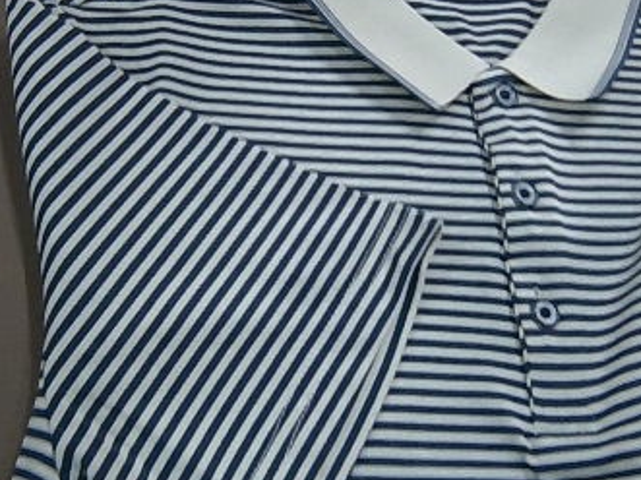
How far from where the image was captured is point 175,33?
1.196 feet

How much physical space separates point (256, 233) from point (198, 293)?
3.2 cm

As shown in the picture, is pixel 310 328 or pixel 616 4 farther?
pixel 616 4

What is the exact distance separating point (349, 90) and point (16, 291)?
0.511ft

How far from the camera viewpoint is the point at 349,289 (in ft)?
1.101

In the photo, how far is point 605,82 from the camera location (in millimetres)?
389

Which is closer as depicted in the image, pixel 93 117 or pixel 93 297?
pixel 93 297

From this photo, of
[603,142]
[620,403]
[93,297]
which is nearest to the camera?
[93,297]

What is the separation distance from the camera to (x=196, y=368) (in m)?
0.312

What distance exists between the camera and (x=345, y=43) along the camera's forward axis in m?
0.376

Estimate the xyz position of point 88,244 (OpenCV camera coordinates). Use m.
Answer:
(-0.083, 0.002, 0.321)

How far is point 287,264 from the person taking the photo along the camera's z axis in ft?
1.095

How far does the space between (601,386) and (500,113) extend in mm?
119

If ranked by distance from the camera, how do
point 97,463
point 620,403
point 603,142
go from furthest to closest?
point 603,142
point 620,403
point 97,463

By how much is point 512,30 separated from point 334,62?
87mm

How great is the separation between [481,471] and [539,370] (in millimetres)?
45

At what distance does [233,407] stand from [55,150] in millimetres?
116

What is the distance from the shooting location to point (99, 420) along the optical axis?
298mm

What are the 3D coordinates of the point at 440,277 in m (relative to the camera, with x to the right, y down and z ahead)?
(0.046, 0.014, 0.347)

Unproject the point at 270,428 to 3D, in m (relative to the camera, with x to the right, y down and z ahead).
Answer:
(-0.017, 0.064, 0.309)

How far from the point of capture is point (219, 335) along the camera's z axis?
1.045 feet

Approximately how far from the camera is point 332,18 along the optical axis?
0.376 meters

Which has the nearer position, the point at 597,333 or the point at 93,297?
the point at 93,297
